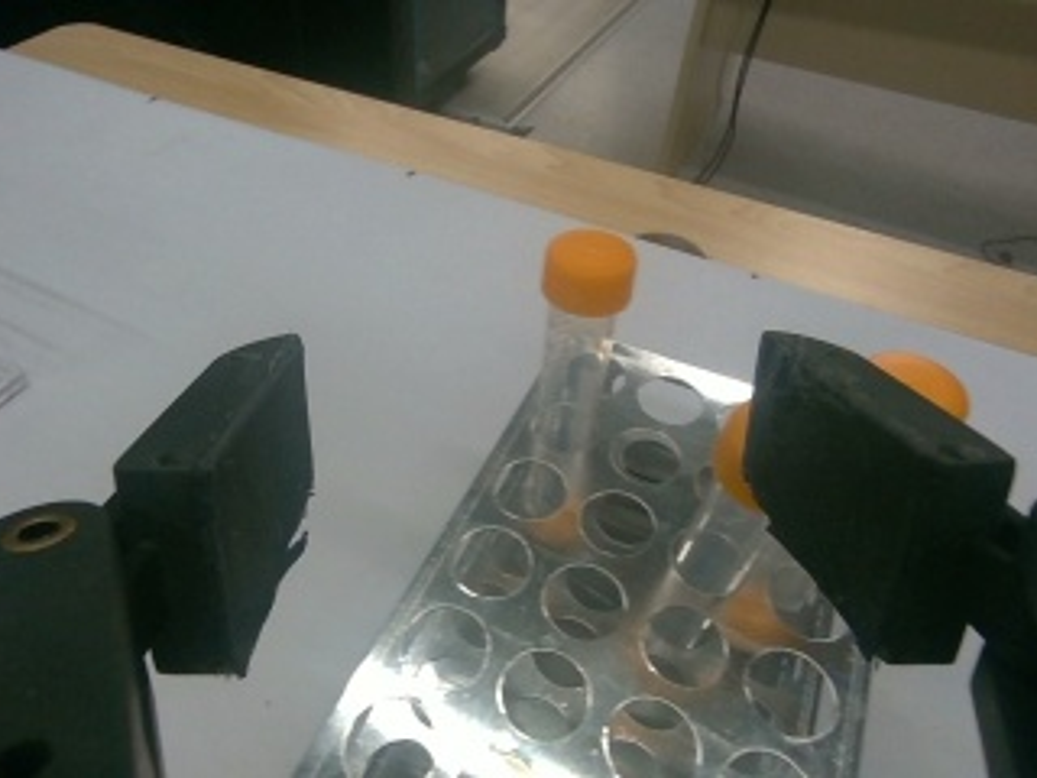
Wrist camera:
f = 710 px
Hey, how wide's the orange cap at 591,260? Answer in cm. Use a full sentence.
A gripper closing on the orange cap at 591,260 needs an opening of about 1.9cm.
How far away does the orange cap at 591,260 sit from the point where this was shot? Answer in cm. Use a full sentence.
The orange cap at 591,260 sits 15.4cm from the camera.
